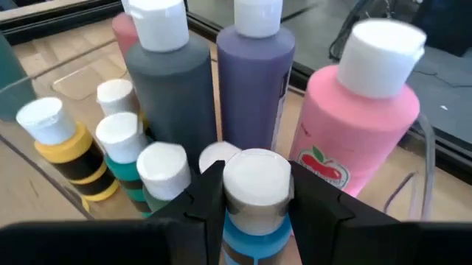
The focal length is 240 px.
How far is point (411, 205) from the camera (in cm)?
21.8
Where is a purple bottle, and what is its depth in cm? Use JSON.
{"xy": [254, 43], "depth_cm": 13.9}
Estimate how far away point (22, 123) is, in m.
0.151
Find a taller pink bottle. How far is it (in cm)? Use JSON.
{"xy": [361, 109], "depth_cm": 9.9}
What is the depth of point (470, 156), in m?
0.237
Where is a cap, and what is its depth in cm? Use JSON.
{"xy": [384, 48], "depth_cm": 8.7}
